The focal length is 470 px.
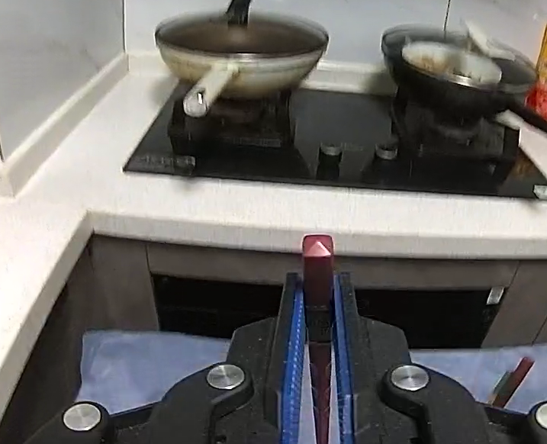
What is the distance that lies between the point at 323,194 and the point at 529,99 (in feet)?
2.076

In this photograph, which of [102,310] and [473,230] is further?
[102,310]

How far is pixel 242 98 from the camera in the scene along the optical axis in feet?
2.856

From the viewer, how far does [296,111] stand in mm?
956

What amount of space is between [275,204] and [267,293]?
0.147 m

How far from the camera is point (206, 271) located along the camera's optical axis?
0.712 metres

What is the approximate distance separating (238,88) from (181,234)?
0.860 ft

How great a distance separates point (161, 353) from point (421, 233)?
1.267 ft

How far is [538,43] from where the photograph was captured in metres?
1.015

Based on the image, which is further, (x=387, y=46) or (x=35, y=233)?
(x=387, y=46)

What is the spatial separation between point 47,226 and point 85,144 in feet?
0.787

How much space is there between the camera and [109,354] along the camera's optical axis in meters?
0.511

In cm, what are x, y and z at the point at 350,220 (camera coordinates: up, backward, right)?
(0.1, -66.2, 10.9)

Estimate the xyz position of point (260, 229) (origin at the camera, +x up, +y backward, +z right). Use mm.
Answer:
(-10, -646, -18)

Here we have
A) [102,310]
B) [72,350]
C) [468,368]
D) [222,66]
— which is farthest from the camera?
[102,310]

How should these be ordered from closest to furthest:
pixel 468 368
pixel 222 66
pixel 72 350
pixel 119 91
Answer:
pixel 468 368 < pixel 72 350 < pixel 222 66 < pixel 119 91

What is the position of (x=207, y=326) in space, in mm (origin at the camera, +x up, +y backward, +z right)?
(-182, -795, -114)

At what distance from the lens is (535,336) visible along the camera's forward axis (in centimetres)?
80.8

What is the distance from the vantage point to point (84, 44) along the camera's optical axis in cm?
84.4

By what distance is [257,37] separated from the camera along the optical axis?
76.5 cm

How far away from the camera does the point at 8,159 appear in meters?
0.630

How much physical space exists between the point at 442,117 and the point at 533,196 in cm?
24.1

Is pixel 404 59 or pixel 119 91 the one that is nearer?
pixel 404 59
